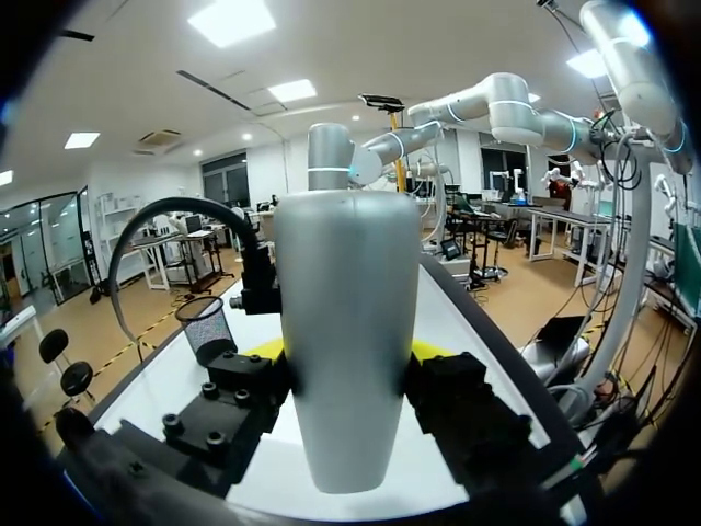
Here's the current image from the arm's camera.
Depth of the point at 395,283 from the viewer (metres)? About 0.075m
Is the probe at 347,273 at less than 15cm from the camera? Yes
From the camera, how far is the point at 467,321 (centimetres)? About 38.3cm
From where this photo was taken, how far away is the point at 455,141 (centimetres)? About 464.8cm
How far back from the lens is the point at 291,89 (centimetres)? About 257.7cm
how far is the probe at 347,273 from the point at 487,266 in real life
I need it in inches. About 114.5in
